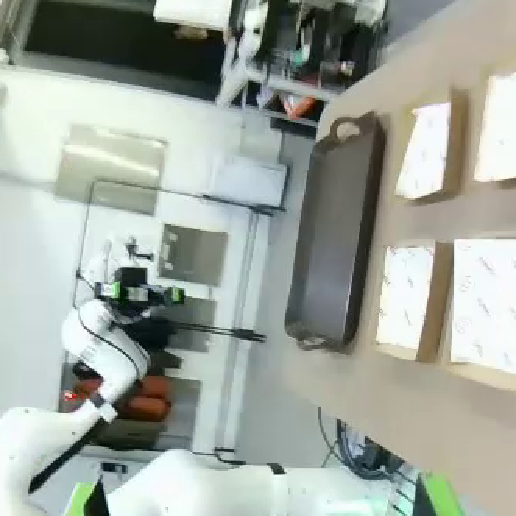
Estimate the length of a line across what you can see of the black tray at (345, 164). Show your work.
True size ≈ 41.2 cm
Edge pixels: (317, 347), (353, 119)
Apparent size = √((353 − 317)² + (347 − 119)²) = 231 px
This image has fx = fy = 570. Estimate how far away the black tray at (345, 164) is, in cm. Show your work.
Distance = focal length × true size / apparent size = 570 × 41.2 / 231 = 101.7 cm
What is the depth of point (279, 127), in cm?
435.8
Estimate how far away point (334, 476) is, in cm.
101.4
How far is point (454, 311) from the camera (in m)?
0.57
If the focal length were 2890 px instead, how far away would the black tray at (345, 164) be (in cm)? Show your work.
Distance = focal length × true size / apparent size = 2890 × 41.2 / 231 = 515.4 cm
